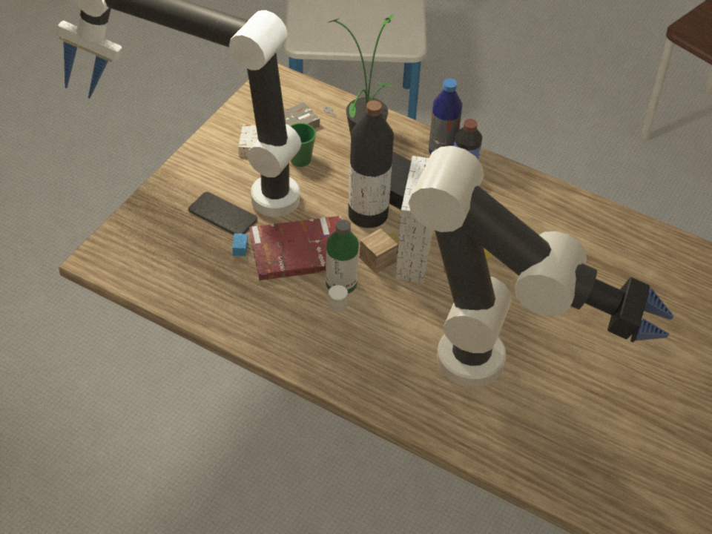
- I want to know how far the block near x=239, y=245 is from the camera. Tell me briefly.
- 2.68 metres from the camera.
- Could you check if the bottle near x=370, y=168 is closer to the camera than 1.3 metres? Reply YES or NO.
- NO
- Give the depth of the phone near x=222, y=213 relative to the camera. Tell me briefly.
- 2.76 metres from the camera.
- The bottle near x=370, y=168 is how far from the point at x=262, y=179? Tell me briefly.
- Around 0.26 metres, point to point.
